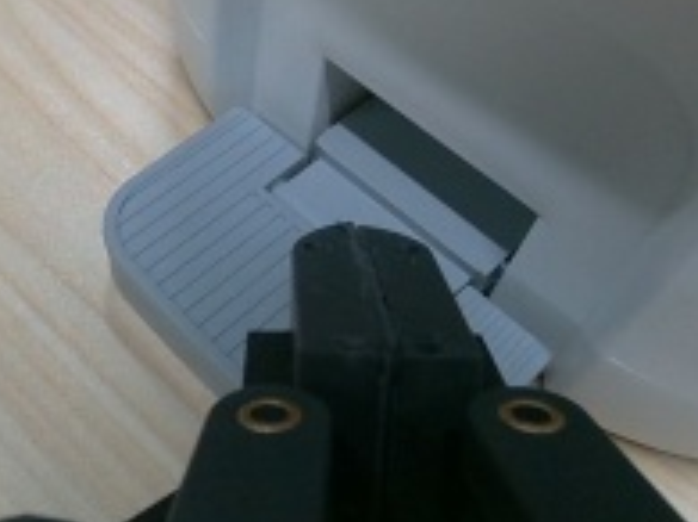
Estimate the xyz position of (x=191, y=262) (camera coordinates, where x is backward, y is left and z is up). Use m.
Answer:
(-0.118, 0.024, 0.000)

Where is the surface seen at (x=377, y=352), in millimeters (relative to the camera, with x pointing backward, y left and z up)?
(-78, -3, -9)

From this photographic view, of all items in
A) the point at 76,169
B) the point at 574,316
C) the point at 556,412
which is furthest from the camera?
the point at 76,169

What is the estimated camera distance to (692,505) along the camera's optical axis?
0.12 m

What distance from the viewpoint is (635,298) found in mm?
103

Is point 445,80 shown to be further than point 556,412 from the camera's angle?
Yes

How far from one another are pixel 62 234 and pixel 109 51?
4.9 cm

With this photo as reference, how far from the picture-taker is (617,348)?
0.11m

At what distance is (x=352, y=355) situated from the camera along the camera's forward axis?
78mm

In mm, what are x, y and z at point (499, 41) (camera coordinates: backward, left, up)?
(-94, -18, 26)

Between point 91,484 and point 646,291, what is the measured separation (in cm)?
7.9

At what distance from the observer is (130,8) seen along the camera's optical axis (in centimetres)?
16.8

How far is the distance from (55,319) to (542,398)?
0.08 metres

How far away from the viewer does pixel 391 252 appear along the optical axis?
9.8 centimetres

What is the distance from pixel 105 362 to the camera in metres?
0.12

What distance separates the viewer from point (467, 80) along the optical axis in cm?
10.2

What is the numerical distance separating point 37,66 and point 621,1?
0.385 feet

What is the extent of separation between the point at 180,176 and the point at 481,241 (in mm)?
50

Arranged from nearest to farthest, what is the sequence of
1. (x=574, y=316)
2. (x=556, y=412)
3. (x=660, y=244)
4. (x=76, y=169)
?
(x=556, y=412) → (x=660, y=244) → (x=574, y=316) → (x=76, y=169)

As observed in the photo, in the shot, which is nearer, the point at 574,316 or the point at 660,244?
the point at 660,244

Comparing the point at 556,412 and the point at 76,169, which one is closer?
the point at 556,412

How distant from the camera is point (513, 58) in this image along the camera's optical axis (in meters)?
0.10

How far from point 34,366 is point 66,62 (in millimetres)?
70
